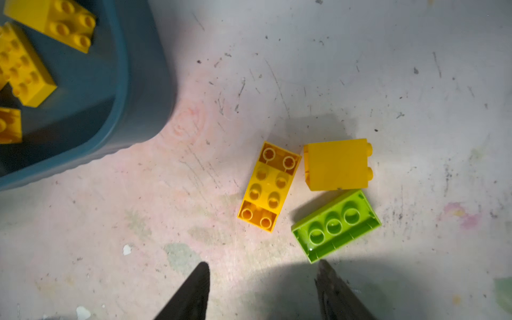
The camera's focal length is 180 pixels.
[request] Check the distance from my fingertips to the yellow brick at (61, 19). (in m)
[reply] Around 0.227 metres.
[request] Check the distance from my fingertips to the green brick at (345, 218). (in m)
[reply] Around 0.090 metres.
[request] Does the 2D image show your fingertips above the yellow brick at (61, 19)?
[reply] No.
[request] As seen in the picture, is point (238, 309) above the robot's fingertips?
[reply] No.
